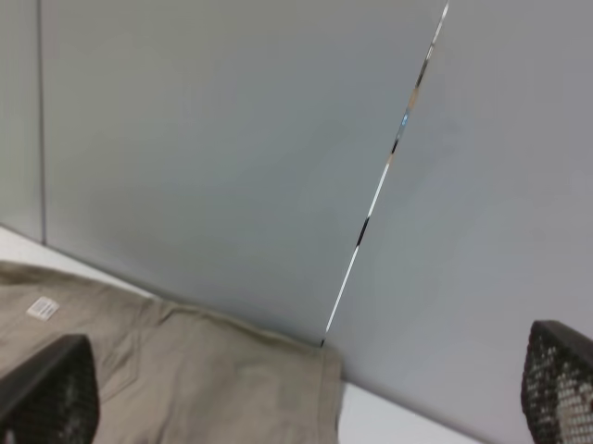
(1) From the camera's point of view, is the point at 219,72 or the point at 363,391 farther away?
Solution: the point at 363,391
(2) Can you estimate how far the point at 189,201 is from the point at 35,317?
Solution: 7.9 inches
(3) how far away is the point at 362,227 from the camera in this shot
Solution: 21.9 inches
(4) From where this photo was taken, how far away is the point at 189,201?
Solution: 24.2 inches
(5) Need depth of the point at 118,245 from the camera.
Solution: 27.3 inches
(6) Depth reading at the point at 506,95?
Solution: 17.6 inches
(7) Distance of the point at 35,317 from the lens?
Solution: 23.6 inches
